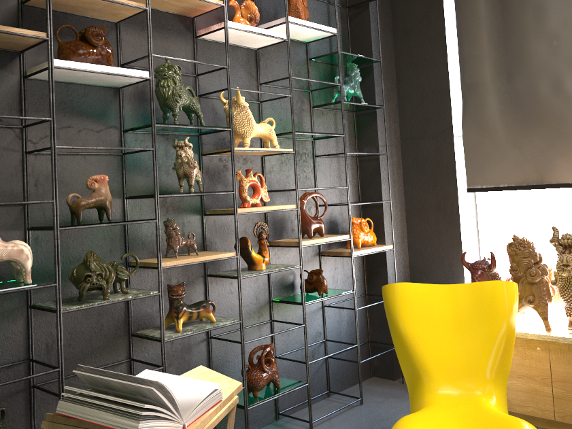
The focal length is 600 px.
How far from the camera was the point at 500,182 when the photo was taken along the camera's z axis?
13.4ft

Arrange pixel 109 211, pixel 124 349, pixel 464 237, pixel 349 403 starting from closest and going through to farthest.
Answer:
1. pixel 109 211
2. pixel 124 349
3. pixel 349 403
4. pixel 464 237

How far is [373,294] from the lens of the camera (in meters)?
4.47

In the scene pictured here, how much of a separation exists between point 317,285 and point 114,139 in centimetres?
156

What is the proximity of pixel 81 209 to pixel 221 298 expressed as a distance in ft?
3.62

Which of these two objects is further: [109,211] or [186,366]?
[186,366]

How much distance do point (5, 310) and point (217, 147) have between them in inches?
55.9

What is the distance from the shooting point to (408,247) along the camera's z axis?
4.59 meters

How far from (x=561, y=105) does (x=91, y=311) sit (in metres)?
3.00

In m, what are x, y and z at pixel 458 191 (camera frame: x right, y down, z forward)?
(1.23, -0.17, 4.29)

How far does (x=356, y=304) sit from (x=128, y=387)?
2.04 meters

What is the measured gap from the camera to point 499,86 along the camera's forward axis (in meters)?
4.04

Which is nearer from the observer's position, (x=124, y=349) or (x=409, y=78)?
(x=124, y=349)

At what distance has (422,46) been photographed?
4.38 metres

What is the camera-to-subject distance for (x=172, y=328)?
3.07 meters

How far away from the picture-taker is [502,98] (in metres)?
4.03

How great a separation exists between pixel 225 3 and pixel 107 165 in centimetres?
107

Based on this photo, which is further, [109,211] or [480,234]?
[480,234]

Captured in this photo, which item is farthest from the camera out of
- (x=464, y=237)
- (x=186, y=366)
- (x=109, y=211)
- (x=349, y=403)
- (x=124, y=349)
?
(x=464, y=237)

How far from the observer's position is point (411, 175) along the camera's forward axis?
4.53m

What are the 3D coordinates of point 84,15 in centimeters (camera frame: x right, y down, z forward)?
(-98, -96, 282)

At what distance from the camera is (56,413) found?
226 centimetres

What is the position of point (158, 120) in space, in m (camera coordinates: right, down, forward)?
(-0.67, -0.50, 3.15)
